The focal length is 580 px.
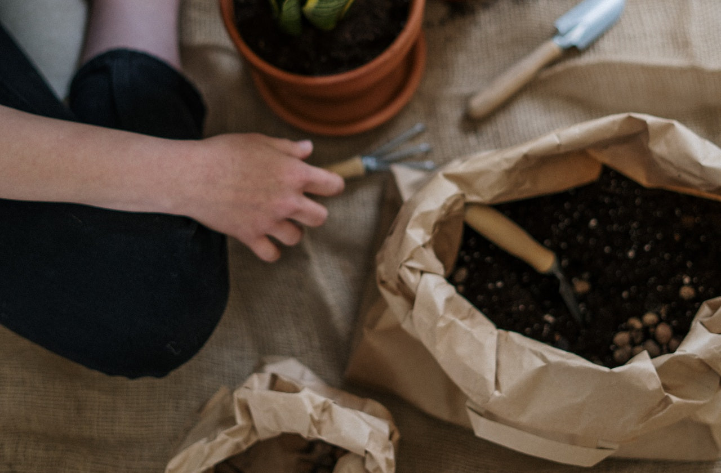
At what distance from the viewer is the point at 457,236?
0.67m

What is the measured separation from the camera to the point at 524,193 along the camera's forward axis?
656 millimetres

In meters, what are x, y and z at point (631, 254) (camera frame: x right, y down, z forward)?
(0.33, 0.02, 0.69)

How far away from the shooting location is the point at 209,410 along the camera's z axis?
0.67m

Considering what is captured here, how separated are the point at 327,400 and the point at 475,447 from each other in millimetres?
219

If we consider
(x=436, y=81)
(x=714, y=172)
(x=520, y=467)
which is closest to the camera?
(x=714, y=172)

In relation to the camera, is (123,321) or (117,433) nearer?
(123,321)

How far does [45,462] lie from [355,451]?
41cm

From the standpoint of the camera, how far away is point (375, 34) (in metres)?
0.68

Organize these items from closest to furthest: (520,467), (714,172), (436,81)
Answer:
(714,172) → (520,467) → (436,81)

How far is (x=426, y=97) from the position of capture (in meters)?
0.82

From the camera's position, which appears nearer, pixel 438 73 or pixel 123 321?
pixel 123 321

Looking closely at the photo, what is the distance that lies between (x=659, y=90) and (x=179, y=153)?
0.61m

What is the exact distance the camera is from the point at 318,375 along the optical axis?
0.76m

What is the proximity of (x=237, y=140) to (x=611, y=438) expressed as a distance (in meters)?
0.48

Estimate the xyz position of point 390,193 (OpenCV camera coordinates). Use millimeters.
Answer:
(39, -56, 751)

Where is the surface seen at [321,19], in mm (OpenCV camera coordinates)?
(-41, -229, 605)

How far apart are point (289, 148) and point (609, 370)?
0.40 metres

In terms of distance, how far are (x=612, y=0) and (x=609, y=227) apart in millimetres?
296

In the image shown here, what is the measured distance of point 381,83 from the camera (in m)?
0.76

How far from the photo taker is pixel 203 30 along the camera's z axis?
32.4 inches

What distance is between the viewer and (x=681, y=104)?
756 millimetres

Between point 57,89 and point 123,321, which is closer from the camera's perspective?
point 123,321
